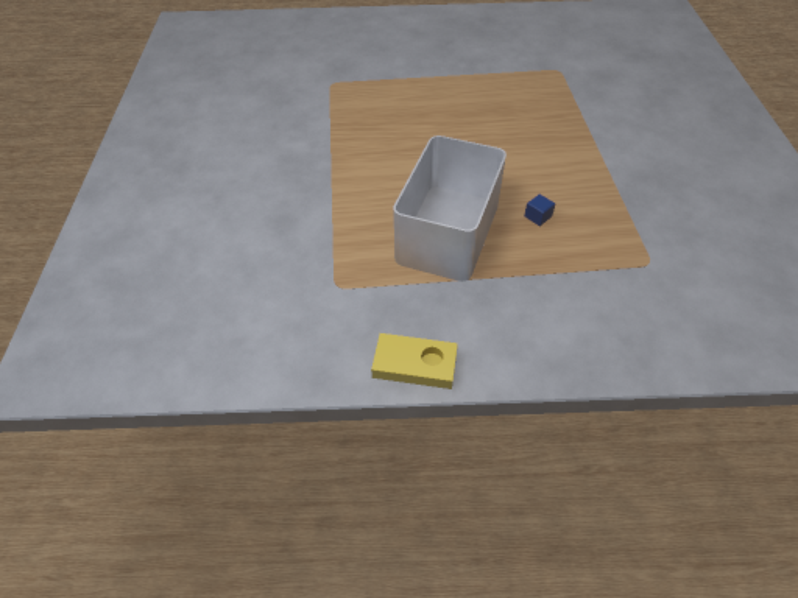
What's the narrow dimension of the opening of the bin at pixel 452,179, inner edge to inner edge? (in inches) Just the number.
3.6
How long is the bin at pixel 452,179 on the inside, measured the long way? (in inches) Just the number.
5.7
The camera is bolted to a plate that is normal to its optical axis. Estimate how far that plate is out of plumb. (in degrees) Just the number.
52
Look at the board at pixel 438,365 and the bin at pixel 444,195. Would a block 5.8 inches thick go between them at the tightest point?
No.
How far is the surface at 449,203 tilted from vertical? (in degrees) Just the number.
90
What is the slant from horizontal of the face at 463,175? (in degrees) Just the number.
90
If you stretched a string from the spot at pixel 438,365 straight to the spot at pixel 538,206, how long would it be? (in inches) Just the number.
10.2
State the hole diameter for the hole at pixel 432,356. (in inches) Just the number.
0.9
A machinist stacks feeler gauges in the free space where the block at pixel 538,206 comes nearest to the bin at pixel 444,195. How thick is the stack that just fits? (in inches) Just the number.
1.4
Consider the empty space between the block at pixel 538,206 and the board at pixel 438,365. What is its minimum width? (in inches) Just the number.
8.6
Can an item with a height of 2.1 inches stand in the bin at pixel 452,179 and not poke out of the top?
Yes.
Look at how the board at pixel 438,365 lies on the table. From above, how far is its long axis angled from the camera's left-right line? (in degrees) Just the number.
10
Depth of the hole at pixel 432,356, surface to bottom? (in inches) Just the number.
0.5
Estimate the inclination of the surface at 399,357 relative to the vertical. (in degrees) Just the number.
90
